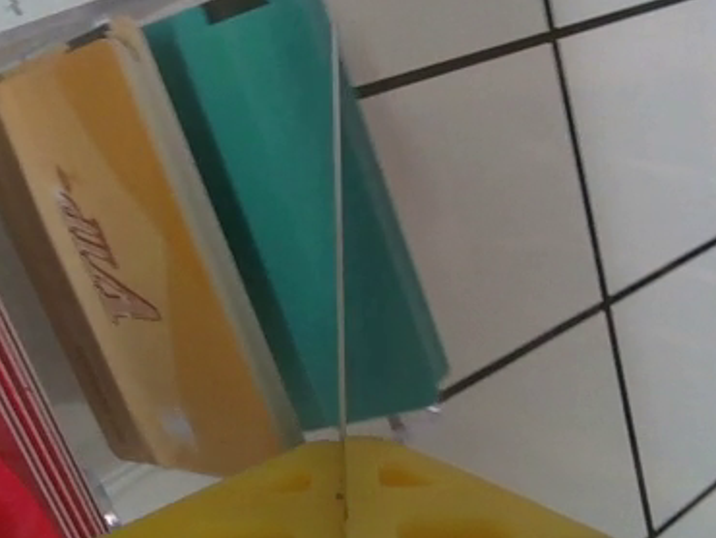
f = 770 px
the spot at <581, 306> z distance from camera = 279 millimeters
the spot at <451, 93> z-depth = 238 millimeters
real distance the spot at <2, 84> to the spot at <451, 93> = 142 millimeters
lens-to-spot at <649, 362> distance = 303 millimeters
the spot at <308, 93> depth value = 136 millimeters
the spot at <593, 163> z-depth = 275 millimeters
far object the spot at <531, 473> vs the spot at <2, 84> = the spot at <531, 473>
